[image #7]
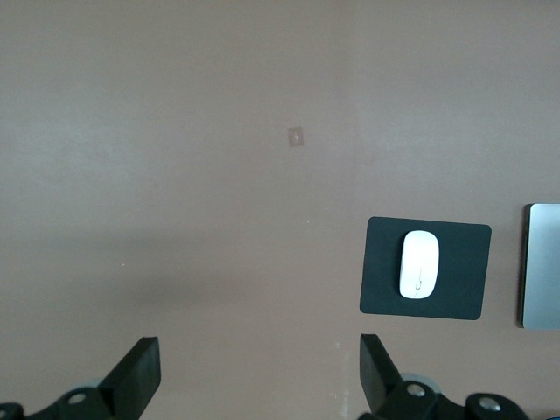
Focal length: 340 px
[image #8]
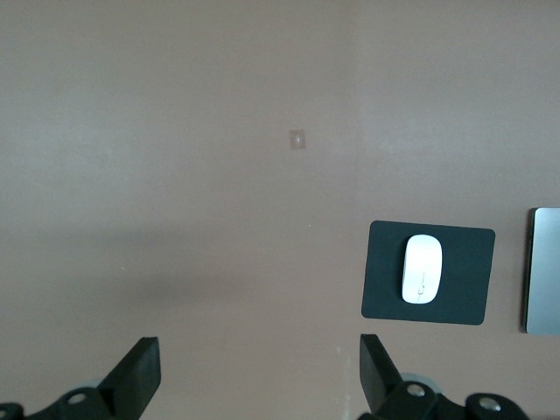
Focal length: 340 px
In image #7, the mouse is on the right.
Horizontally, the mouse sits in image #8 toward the right.
